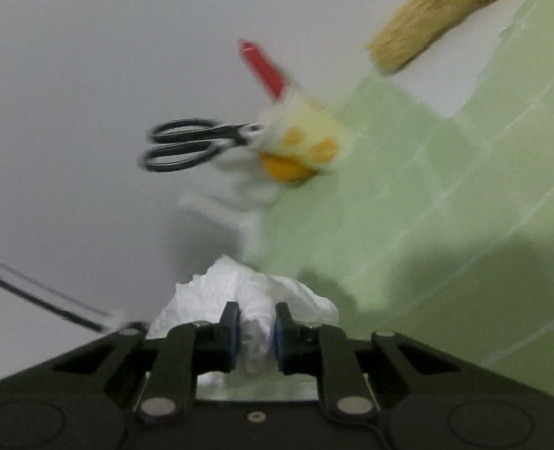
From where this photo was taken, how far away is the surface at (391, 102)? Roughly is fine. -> Approximately 26 cm.
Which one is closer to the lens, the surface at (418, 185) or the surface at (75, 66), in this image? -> The surface at (418, 185) is closest.
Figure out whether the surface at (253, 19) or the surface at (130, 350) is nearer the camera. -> Pretty sure it's the surface at (130, 350).
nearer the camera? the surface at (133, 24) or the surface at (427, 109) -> Pretty sure it's the surface at (427, 109).
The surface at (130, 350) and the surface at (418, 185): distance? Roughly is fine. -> Estimated: 18 cm.
